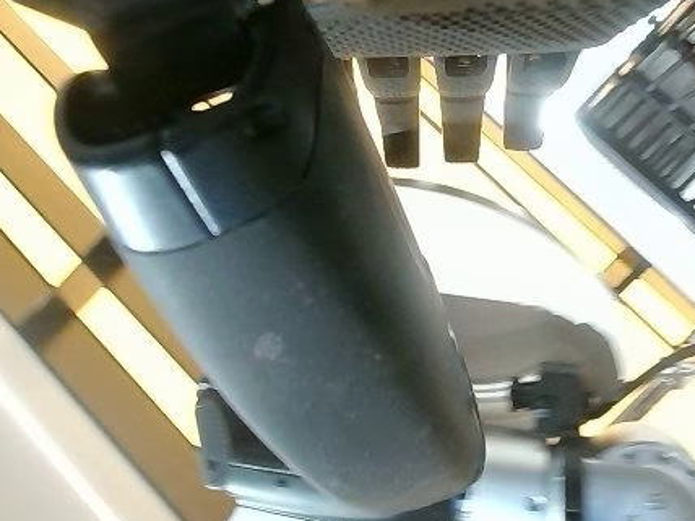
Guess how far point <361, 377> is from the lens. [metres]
0.070 m
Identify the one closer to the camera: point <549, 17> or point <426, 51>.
point <549, 17>
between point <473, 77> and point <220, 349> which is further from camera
point <473, 77>
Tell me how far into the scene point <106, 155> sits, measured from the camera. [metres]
0.055 m
